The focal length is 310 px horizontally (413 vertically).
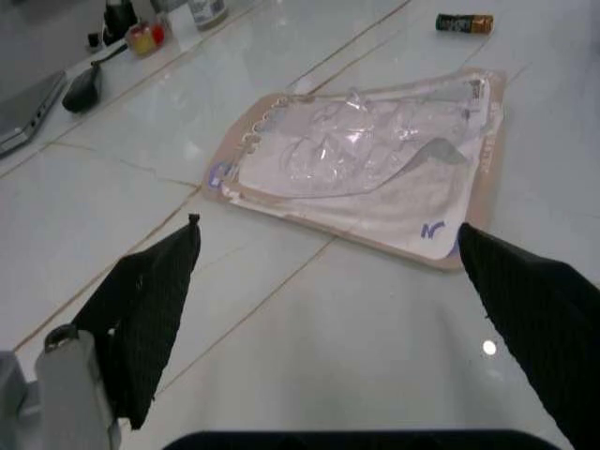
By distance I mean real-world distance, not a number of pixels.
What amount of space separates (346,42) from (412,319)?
237 millimetres

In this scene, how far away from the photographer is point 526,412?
0.356ft

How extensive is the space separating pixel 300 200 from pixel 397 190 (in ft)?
0.202

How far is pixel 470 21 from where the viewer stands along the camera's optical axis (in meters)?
0.238

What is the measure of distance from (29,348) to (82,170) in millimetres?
174

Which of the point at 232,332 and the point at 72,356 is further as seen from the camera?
the point at 232,332

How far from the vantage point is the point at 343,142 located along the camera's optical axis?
21.9 cm

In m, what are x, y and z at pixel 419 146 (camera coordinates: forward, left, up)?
(0.195, -0.080, 0.039)

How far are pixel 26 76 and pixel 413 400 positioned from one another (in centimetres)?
268.6

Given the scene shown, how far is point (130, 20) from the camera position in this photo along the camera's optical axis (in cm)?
68.9

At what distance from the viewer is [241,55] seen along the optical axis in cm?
36.6

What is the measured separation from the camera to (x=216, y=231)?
210 millimetres

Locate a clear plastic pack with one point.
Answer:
[362, 169]

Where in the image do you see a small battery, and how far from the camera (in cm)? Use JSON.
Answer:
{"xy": [464, 22], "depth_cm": 24.0}

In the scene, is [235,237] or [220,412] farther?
[235,237]

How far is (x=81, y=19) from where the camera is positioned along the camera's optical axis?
6.287 feet

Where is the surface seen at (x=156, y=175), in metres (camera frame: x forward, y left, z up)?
(0.275, 0.126, 0.034)

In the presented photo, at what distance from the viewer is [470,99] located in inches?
8.04

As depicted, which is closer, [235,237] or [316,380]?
[316,380]
